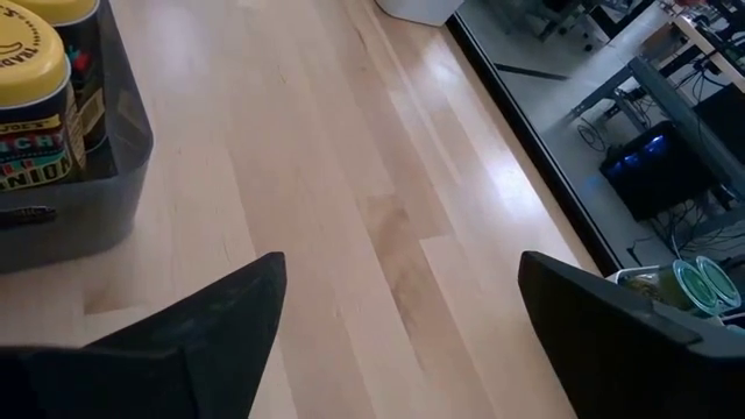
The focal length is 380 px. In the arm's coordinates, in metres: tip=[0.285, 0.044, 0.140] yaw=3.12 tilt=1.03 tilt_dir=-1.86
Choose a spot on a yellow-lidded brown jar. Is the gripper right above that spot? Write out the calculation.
Yellow-lidded brown jar: pixel (42, 147)
Where the gripper would land: (285, 375)
Gap right in the image: about -0.128 m
Gap up in the image: about 0.059 m
Image right, in the arm's axes = (cos(yaw), sin(yaw)) = (cos(3.12), sin(3.12)) = (-1.000, 0.022)
Image up, in the arm's axes = (-sin(yaw), cos(yaw)) = (-0.022, -1.000)
Move = gap right * image right + gap up * image up = -0.128 * (-1.000, 0.022) + 0.059 * (-0.022, -1.000) = (0.127, -0.062) m
Target = tip + move = (0.285, 0.044) + (0.127, -0.062) = (0.412, -0.018) m
Length of the move = sqrt(0.127^2 + (-0.062)^2) = 0.141 m
Lined up (within 0.02 m)? 0.141 >= 0.02, so no
